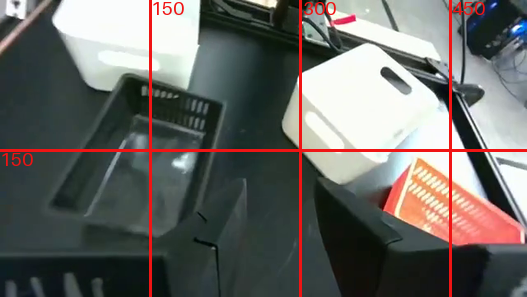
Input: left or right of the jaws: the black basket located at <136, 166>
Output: left
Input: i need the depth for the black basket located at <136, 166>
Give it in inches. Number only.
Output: 11.3
